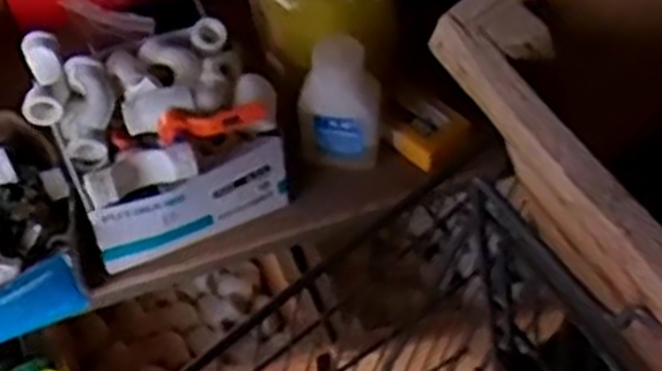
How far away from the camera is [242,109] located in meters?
0.920

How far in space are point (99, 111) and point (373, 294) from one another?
21.45 inches

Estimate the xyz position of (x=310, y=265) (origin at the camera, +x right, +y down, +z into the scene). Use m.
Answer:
(-0.027, 0.101, 1.227)

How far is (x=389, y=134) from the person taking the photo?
103.9 cm

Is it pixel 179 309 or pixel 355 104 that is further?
pixel 179 309

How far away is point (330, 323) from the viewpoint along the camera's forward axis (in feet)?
3.857

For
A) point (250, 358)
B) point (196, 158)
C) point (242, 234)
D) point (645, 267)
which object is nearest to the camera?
point (645, 267)

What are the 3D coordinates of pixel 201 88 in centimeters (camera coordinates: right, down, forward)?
(-12.4, -9.3, 92.7)

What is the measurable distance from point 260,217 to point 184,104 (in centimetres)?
15.6

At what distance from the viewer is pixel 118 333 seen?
1.311 meters

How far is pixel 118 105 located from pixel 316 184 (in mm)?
250

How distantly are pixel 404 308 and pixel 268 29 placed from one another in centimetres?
48.2

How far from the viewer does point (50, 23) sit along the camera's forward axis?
1.188 meters

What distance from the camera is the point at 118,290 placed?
3.121ft

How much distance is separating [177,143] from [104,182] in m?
0.076

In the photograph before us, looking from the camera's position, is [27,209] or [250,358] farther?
[250,358]

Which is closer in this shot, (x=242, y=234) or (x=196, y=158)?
(x=196, y=158)

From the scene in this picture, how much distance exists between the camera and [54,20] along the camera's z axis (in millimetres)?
1189

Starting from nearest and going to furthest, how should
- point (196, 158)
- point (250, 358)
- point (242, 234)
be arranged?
1. point (196, 158)
2. point (242, 234)
3. point (250, 358)

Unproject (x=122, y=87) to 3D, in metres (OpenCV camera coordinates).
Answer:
(-0.209, -0.099, 0.963)

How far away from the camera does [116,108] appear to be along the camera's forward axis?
0.911 metres

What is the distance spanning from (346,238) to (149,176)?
1.171ft

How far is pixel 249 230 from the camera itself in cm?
100.0
